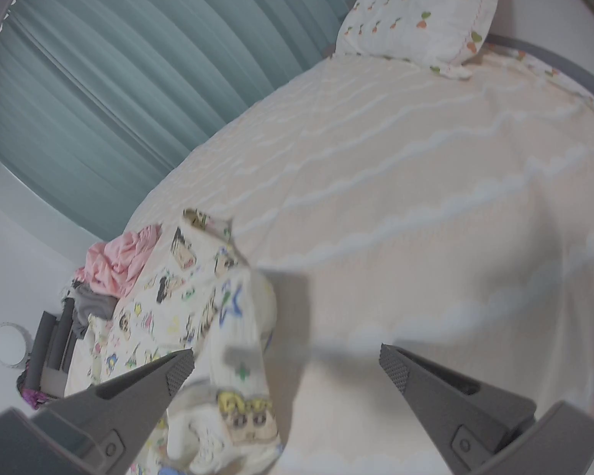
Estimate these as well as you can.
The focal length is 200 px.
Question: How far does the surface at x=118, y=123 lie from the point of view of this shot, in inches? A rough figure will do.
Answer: about 39 inches

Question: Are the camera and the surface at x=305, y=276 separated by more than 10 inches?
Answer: no

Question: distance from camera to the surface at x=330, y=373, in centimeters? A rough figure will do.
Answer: about 11 centimeters

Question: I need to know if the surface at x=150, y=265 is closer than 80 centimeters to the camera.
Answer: yes

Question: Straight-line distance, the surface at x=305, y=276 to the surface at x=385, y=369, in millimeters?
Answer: about 92 millimeters

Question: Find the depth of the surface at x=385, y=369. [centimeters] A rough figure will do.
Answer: about 8 centimeters

